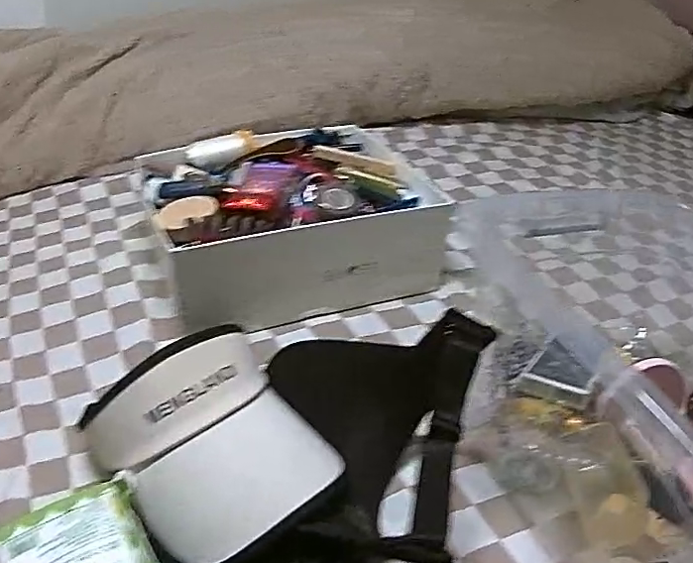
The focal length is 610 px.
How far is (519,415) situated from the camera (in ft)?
1.408

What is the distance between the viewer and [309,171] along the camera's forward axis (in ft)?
2.314

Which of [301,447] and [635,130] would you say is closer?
[301,447]

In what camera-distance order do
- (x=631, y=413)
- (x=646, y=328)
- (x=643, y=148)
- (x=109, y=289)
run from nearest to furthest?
(x=631, y=413)
(x=646, y=328)
(x=109, y=289)
(x=643, y=148)

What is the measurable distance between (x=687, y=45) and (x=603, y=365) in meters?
1.229

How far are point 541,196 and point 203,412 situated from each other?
31.1 centimetres

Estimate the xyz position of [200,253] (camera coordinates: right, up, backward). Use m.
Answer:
(-0.134, 0.029, -0.554)

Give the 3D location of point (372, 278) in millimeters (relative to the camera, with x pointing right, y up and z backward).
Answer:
(28, 4, -658)

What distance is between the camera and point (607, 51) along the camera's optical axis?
3.792 ft

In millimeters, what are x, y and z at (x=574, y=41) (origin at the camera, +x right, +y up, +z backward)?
(466, 525, -1157)

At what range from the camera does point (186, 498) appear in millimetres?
391

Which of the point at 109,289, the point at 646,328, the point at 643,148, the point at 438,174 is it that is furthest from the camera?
the point at 643,148

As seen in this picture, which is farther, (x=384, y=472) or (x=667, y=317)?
(x=667, y=317)

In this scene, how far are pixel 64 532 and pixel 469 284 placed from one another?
1.713ft

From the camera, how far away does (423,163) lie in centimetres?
97.6

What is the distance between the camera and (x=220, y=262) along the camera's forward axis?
1.866 ft

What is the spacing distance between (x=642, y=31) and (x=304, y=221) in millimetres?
1045

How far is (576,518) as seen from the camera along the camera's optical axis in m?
0.385

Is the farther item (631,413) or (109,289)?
(109,289)

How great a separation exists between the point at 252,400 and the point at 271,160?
1.238ft

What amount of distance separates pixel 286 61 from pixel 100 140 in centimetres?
32.9

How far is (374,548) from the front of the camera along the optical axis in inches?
13.39

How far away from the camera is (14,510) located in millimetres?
428
